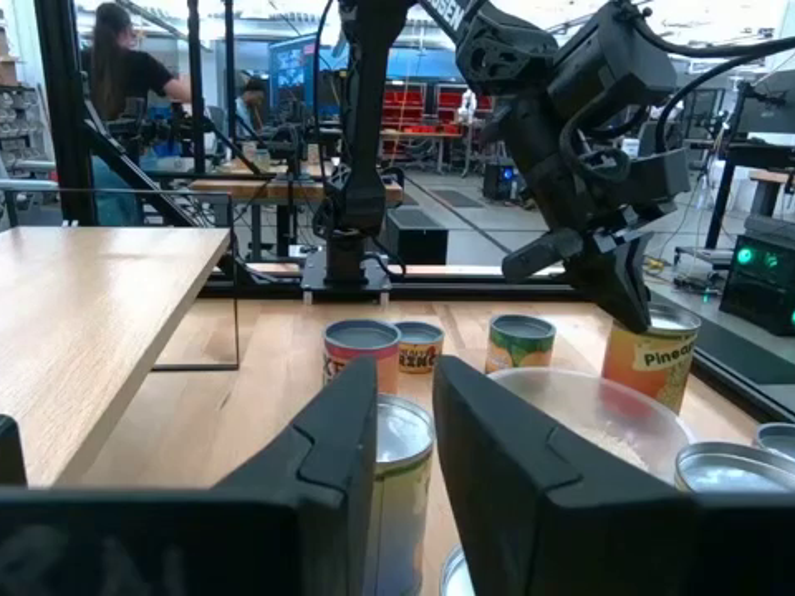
(1) For the next grasp on the can @ (519, 331), shift left or shift right?
Solution: right
(2) The can @ (519, 331): still ahead of the fingertips after they advance 10 inches in the direction they face?
Solution: yes
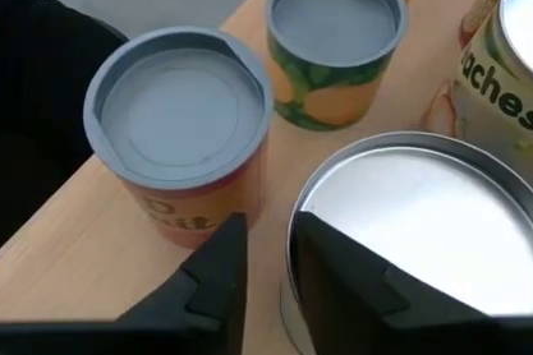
(3) For the next grasp on the can @ (178, 109), shift left or shift right?
Solution: left
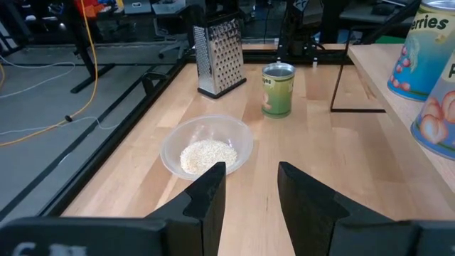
(4) For the next grasp on the green can @ (279, 72), shift left or shift right?
Solution: right
